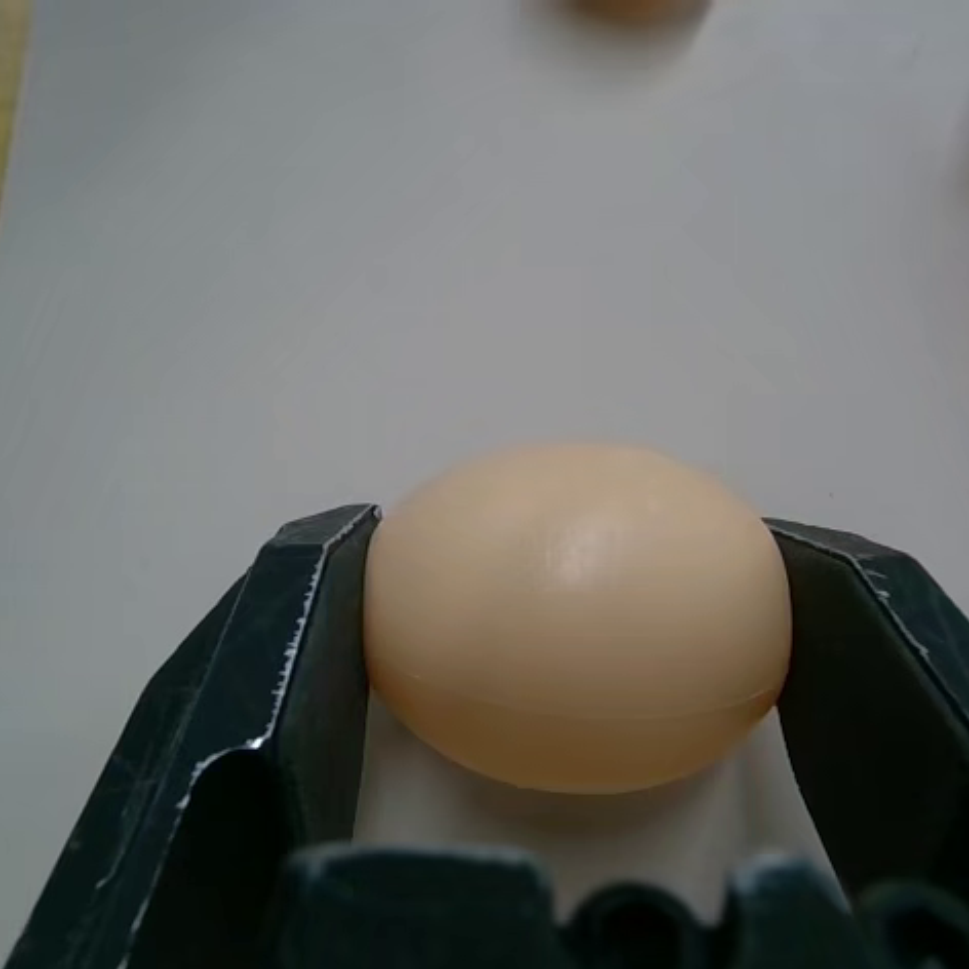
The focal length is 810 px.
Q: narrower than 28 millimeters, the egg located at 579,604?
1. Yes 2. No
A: 2. No
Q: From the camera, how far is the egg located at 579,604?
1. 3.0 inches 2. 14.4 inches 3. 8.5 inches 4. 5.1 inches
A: 1. 3.0 inches
